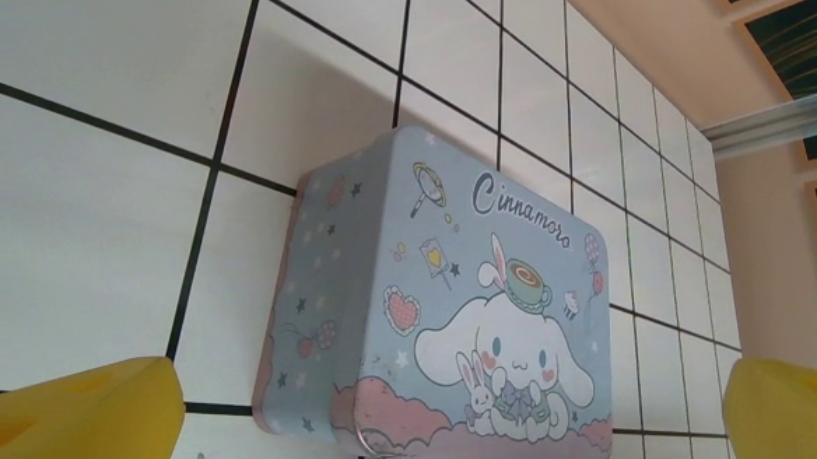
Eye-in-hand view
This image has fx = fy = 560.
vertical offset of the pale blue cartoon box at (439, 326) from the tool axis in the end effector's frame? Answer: 7.7 cm down
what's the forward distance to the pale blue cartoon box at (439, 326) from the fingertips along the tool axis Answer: 10.2 cm
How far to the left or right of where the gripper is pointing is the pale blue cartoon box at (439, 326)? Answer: 0.4 cm to the left
